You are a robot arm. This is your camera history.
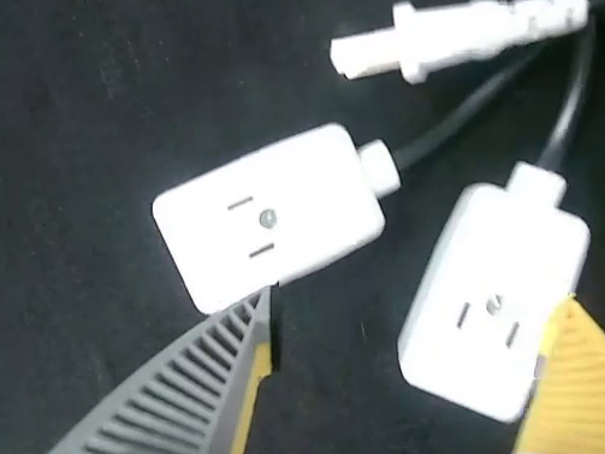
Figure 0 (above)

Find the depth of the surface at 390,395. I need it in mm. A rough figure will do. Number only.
150
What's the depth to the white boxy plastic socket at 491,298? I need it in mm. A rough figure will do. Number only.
123
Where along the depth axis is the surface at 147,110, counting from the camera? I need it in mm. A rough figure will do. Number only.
144
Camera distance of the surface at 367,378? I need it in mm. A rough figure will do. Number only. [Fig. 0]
150
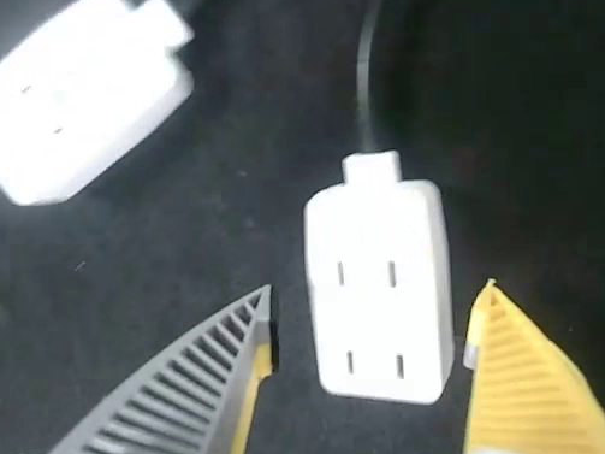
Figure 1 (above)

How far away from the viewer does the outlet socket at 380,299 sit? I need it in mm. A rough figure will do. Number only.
121
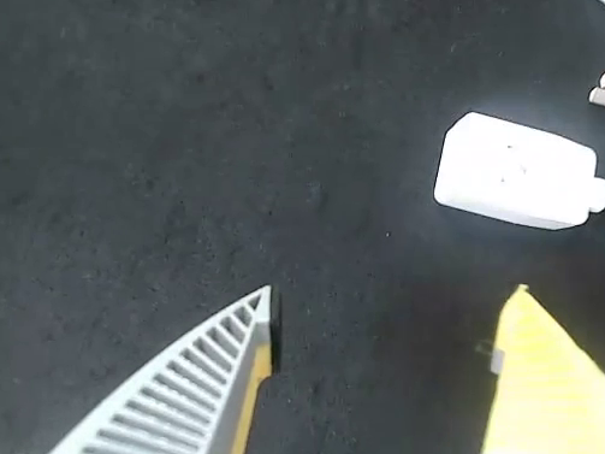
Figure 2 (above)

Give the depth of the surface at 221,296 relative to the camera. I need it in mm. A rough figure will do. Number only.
198
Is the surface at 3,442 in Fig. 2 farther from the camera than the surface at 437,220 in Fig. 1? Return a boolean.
true
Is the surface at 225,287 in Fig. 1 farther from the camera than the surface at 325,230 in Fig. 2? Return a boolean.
false
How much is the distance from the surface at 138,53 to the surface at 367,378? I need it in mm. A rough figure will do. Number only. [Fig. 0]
105
